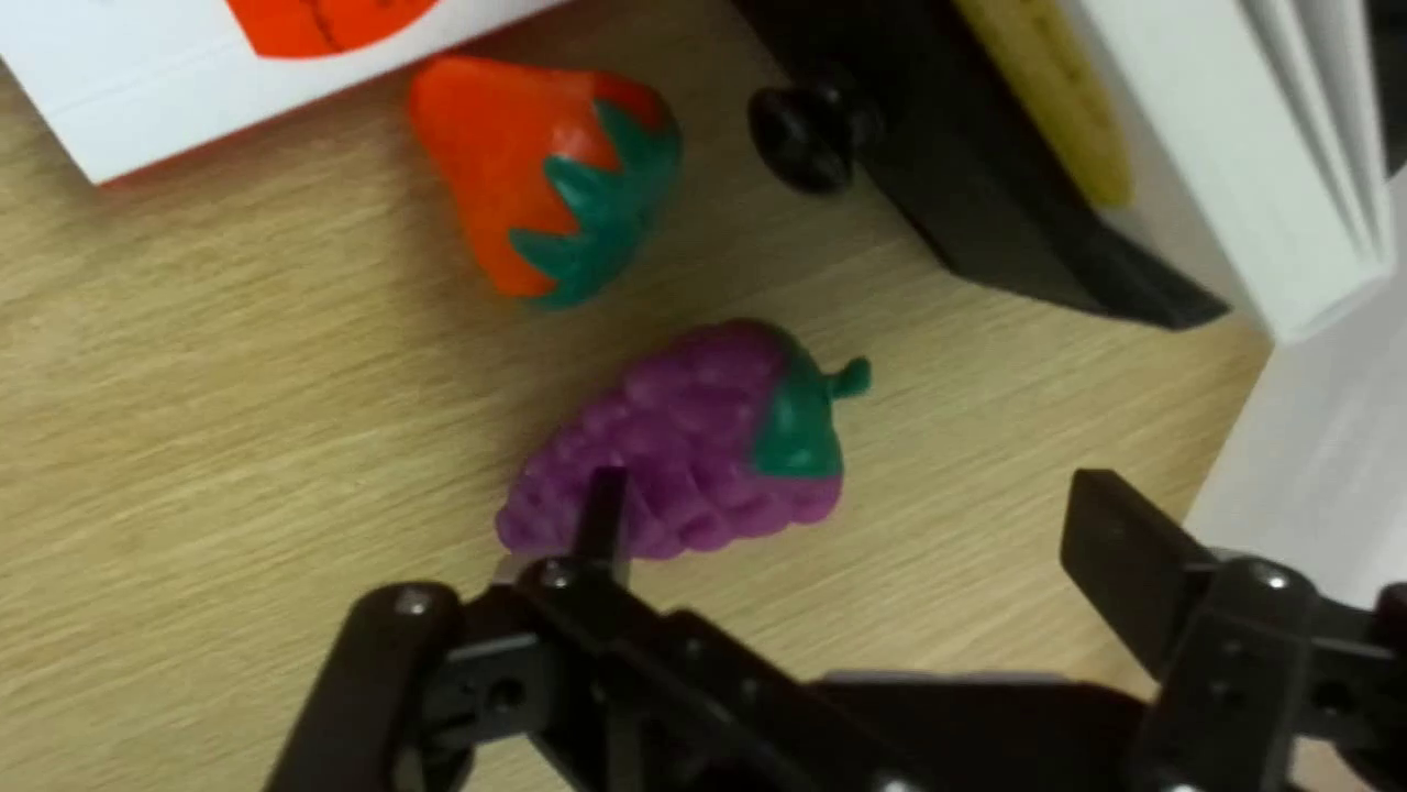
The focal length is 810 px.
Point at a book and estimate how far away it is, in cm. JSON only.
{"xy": [1221, 144], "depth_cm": 7.7}
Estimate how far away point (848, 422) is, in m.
0.206
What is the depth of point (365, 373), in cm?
17.3
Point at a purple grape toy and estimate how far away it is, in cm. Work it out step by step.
Pixel: (682, 439)
Edge pixels: (510, 488), (832, 408)
Size in the image = sqrt((832 - 510)^2 + (488 - 408)^2) = 332 px
Physical size: about 7.1 cm
Depth = focal length * physical size / size in the image = 810 * 7.1 / 332 = 17.3 cm
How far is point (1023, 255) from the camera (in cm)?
14.3
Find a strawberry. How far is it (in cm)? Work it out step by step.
Pixel: (495, 165)
Edge pixels: (525, 298), (552, 69)
Size in the image = sqrt((552 - 525)^2 + (298 - 69)^2) = 231 px
Physical size: about 3.9 cm
Depth = focal length * physical size / size in the image = 810 * 3.9 / 231 = 13.7 cm
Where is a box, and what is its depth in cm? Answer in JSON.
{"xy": [955, 188], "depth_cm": 14.2}
